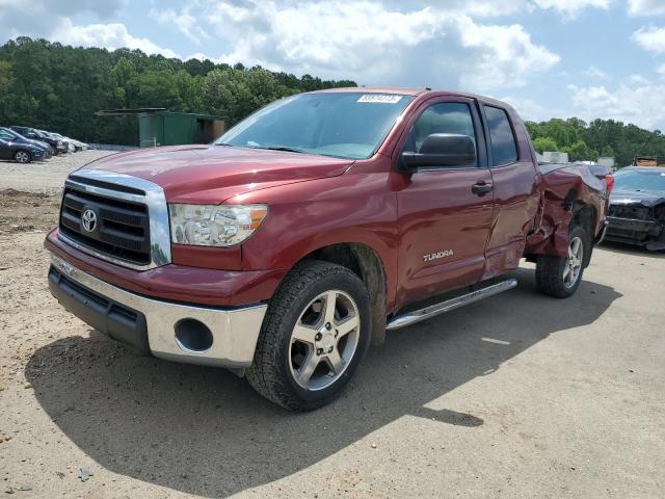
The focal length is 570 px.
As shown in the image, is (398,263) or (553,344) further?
(553,344)

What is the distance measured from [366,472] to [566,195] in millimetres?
4207

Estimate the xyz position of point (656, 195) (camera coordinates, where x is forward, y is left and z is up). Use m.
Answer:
(10.17, -5.77, 0.95)

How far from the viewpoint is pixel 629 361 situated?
4535mm

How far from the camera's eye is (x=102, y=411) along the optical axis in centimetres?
315

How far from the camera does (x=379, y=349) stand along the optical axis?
4.41 meters

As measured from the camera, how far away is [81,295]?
3.18 m

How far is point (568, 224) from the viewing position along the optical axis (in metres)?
6.05

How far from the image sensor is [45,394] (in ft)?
10.8

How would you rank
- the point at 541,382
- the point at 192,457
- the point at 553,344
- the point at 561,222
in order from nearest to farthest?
the point at 192,457, the point at 541,382, the point at 553,344, the point at 561,222

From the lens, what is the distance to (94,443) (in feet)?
9.36

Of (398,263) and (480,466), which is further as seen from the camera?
(398,263)

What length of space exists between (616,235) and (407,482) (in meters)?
8.94

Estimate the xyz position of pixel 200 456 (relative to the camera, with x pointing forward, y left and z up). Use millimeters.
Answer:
(2803, 651, -1019)

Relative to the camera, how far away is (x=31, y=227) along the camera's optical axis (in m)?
7.98

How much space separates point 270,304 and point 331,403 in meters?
0.85

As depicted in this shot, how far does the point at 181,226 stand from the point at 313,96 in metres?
2.16

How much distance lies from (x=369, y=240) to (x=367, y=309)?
0.42 metres

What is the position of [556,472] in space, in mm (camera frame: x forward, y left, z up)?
(2895, -1136, -1131)

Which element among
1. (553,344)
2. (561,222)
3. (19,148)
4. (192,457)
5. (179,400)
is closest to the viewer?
(192,457)

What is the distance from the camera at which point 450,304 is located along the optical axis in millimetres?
4305

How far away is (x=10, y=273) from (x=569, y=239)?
567cm

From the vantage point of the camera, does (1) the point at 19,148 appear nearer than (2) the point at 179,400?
No
